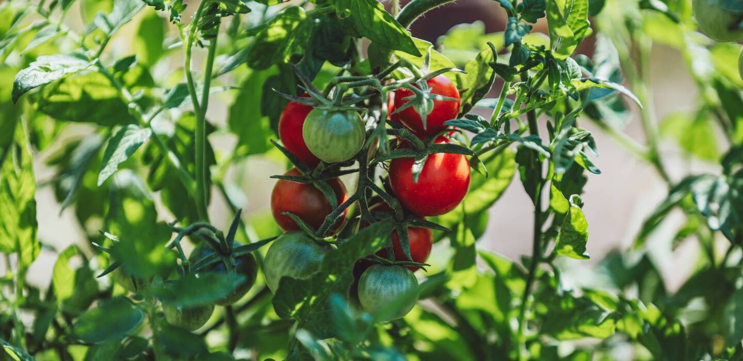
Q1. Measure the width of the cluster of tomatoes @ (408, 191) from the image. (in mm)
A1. 79 mm

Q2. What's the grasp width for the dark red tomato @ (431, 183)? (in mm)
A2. 31 mm

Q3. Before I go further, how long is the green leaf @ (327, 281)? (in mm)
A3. 52 mm

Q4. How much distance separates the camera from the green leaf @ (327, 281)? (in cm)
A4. 38.4 cm

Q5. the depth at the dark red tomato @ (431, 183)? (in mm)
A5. 399 mm

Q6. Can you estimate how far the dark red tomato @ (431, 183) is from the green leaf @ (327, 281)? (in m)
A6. 0.058 m

